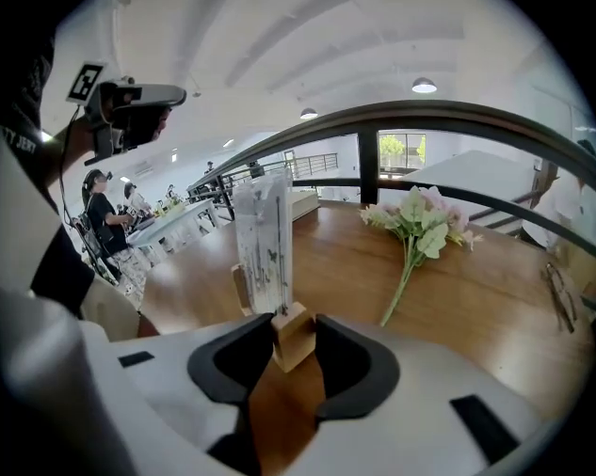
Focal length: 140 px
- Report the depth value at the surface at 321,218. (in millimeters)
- Approximately 368 mm.
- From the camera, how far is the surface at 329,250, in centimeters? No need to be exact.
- Maybe 24 cm.
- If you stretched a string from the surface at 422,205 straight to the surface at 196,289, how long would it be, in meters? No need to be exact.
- It comes to 0.41 m.
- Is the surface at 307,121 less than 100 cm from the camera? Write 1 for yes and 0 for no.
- 1
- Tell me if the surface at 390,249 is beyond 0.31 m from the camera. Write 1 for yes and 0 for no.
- 0
